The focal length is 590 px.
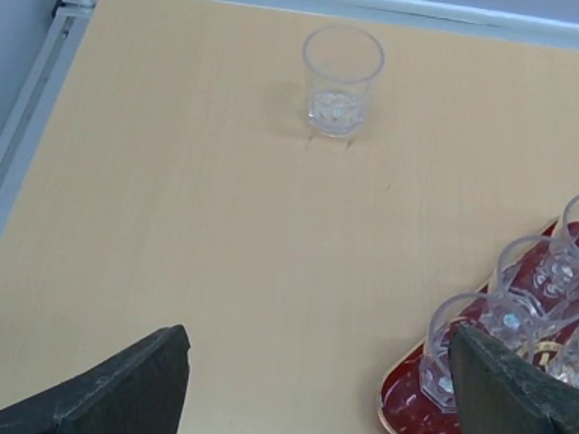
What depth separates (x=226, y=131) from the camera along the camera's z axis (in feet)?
1.68

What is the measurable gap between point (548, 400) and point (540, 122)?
49.3cm

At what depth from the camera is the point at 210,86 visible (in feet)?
1.78

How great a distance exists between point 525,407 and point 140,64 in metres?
0.52

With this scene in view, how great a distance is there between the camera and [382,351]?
1.329 feet

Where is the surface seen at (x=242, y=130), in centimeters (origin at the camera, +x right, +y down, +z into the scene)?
(-3.9, -7.2, 51.4)

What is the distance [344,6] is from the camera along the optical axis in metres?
0.62

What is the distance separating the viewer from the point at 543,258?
1.391ft

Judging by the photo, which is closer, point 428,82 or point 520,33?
point 428,82

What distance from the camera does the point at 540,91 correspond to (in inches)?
21.69

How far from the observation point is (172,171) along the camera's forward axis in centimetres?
48.9

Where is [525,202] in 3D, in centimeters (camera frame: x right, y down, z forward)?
(19.6, -1.2, 47.9)

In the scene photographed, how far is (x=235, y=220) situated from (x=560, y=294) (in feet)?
0.82

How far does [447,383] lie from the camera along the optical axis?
15.01 inches

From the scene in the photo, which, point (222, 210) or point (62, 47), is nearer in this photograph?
point (222, 210)

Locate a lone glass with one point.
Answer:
(341,80)

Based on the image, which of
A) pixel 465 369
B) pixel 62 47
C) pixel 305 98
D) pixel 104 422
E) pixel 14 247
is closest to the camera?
pixel 104 422

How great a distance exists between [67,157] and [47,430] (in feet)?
1.45
